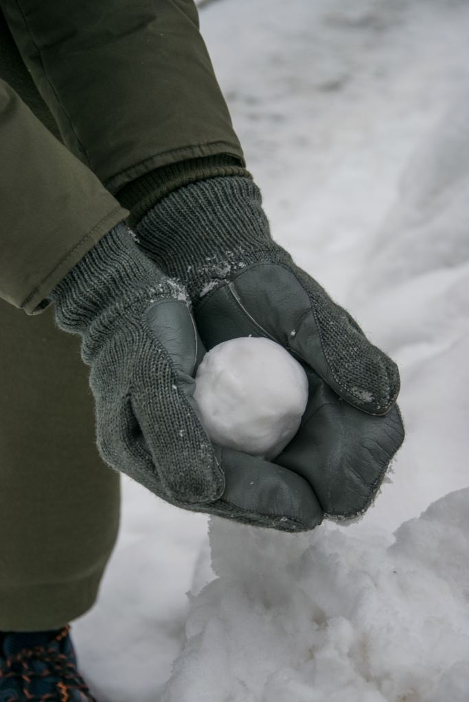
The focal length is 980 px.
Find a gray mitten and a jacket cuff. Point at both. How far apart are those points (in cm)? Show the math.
Gray mitten: at (294, 319), depth ≈ 64.5 cm
Jacket cuff: at (174, 180), depth ≈ 68.5 cm
Gap in the image plane ≈ 12.8 cm
Depth gap = 68.5 − 64.5 = 4.0 cm
Straight-line distance = √(gap in the image plane² + depth gap²) = √(12.8² + 4.0²) = 13.4 cm
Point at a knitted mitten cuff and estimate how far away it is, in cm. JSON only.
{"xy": [209, 232], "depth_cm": 67.5}
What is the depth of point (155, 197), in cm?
68.8
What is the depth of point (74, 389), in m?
0.75
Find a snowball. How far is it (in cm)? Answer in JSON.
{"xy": [250, 395], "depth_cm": 63.1}
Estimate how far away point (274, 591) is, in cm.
66.7
